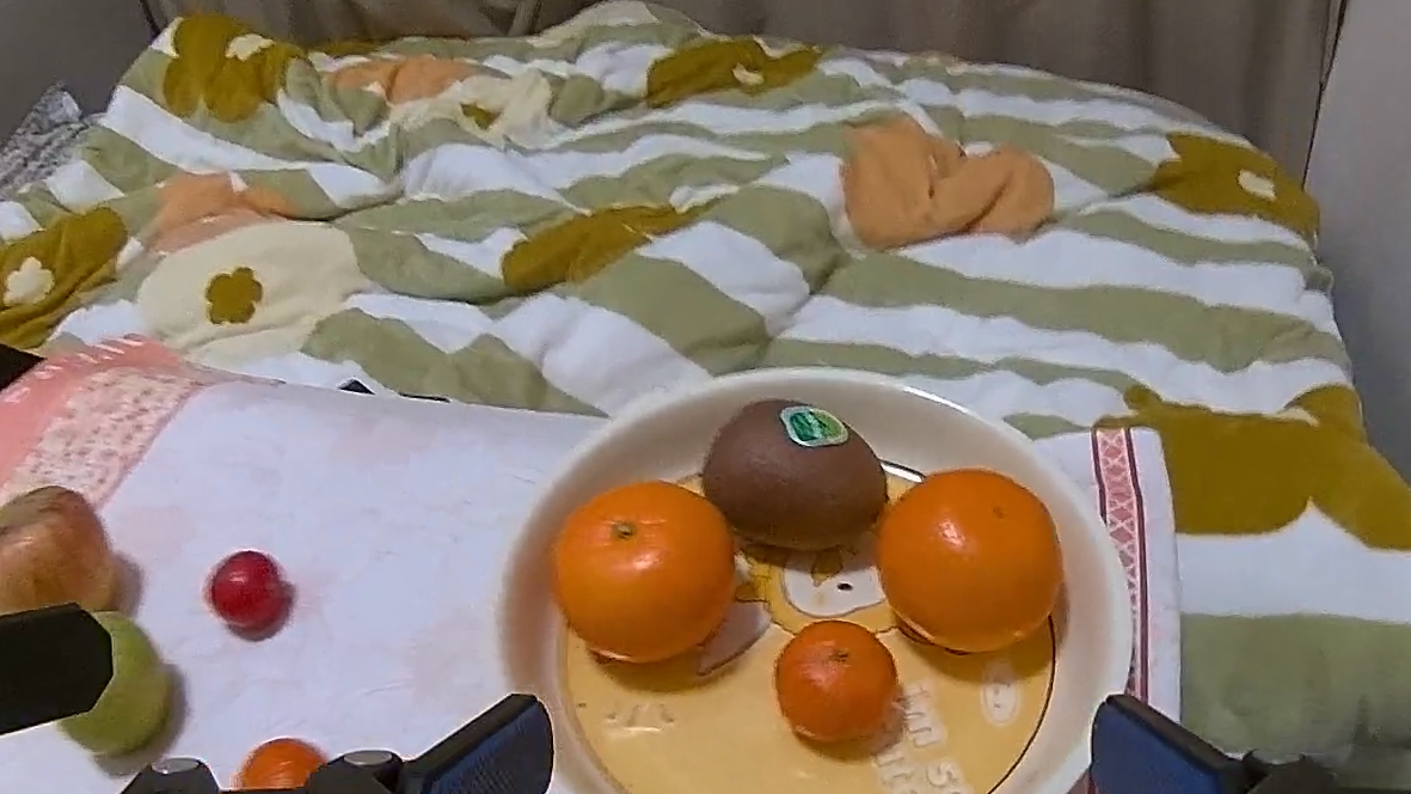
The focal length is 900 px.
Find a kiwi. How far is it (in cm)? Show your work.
Location: (792, 478)
Edge pixels: (732, 418), (854, 540)
Apparent size = √((854 − 732)² + (540 − 418)²) = 173 px
Real size ≈ 5.9 cm
Distance from the camera = focal length × real size ÷ apparent size = 900 × 5.9 ÷ 173 = 30.7 cm
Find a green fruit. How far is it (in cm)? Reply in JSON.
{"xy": [135, 706], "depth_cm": 24.0}
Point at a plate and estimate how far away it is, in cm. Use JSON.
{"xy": [680, 764], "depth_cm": 26.1}
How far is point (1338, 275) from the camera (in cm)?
101.0
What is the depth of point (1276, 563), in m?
0.43
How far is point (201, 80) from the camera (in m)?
0.92
